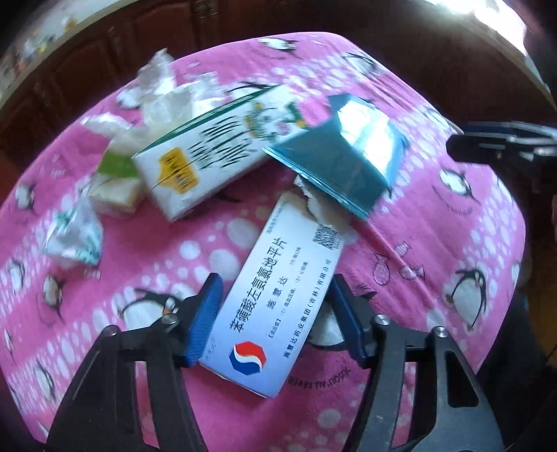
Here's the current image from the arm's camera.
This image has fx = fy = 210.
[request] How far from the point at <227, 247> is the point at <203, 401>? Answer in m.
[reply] Close to 0.103 m.
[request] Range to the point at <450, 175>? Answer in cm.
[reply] Maybe 16.4 cm.
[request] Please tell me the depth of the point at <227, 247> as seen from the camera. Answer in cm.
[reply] Somewhere near 13.6 cm.
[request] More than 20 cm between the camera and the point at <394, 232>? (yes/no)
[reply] no
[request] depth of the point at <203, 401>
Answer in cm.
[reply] That's 9.2 cm.
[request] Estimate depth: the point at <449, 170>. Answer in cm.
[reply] Its depth is about 16.7 cm.
